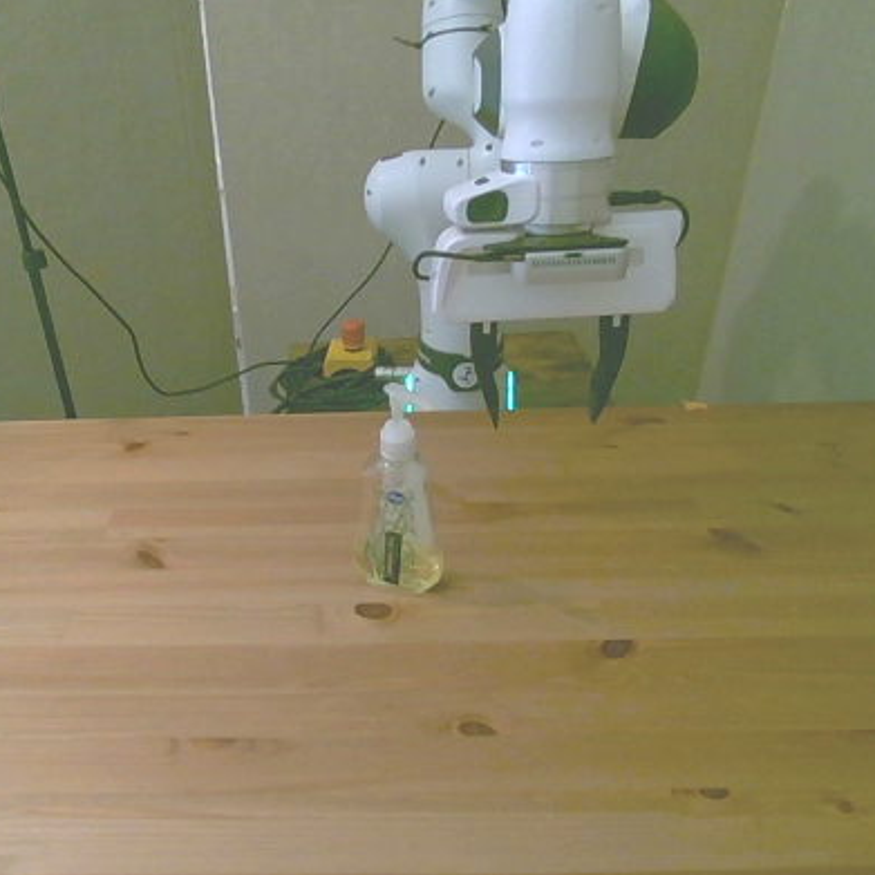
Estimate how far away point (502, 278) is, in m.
0.703
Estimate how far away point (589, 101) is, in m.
0.624
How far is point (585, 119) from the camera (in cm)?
63.1
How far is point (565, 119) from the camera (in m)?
0.630
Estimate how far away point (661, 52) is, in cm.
68.6
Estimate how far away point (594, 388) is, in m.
0.761
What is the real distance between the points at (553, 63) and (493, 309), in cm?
18.4
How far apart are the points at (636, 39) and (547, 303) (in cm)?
21.2
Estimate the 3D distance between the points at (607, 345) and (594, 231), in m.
0.098
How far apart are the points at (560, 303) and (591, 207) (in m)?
0.082
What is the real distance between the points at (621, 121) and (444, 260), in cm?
19.1
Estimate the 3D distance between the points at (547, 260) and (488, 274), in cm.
4.7
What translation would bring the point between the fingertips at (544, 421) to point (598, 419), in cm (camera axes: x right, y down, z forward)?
4.3, -0.1, -1.3
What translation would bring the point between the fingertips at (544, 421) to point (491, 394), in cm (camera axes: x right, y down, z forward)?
-5.1, -2.2, -2.2
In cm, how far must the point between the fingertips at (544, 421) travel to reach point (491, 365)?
7.7
